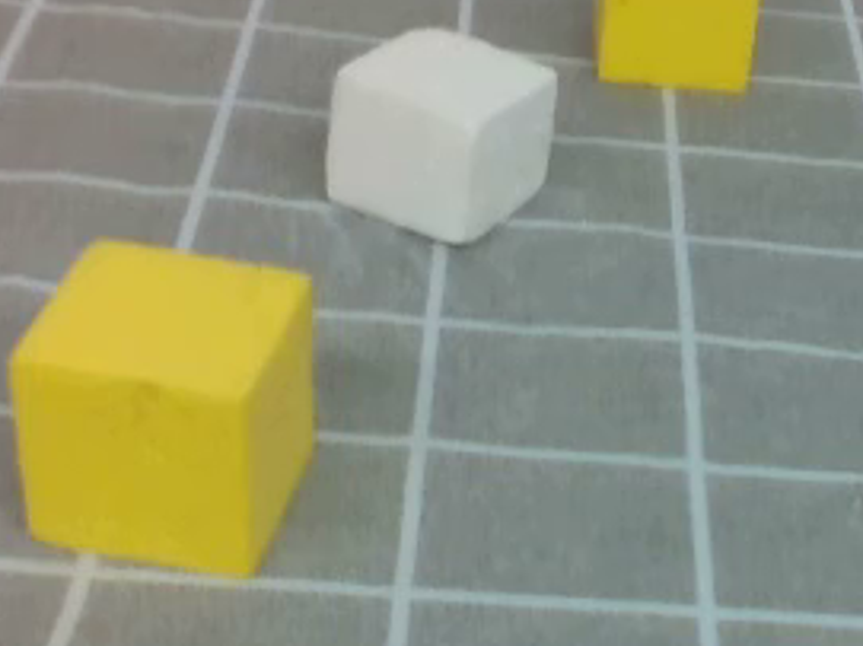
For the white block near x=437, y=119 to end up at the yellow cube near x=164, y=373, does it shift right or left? left
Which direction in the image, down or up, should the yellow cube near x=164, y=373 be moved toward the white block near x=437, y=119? up
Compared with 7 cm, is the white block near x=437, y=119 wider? no
